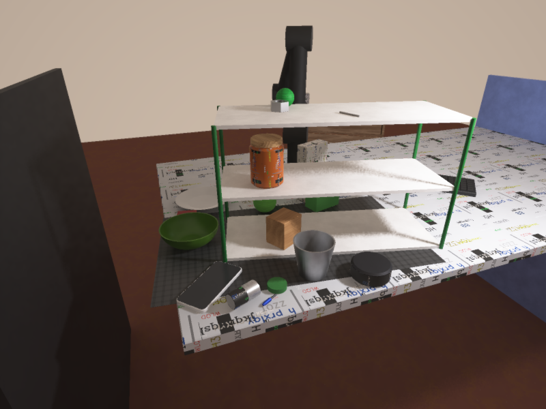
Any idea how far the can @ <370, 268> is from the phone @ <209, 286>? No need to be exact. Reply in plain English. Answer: They're about 33 cm apart.
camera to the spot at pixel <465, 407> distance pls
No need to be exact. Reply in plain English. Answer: Somewhere near 132 cm.
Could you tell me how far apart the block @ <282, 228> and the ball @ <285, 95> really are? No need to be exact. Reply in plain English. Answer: Roughly 30 cm in a straight line.
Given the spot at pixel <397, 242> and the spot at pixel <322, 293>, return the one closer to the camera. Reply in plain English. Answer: It's the spot at pixel <322, 293>.
